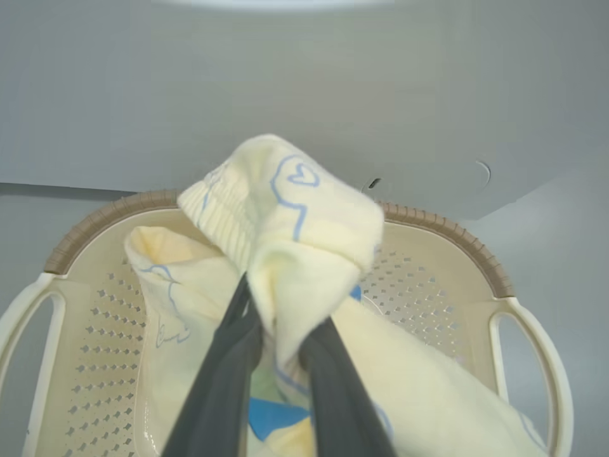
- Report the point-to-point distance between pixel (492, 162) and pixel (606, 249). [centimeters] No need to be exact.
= 43
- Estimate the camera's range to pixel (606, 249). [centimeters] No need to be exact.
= 54
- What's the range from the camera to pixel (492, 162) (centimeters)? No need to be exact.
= 28
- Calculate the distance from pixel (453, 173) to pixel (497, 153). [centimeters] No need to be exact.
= 4
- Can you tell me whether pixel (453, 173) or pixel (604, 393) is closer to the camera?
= pixel (453, 173)
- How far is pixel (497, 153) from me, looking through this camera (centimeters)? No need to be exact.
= 27
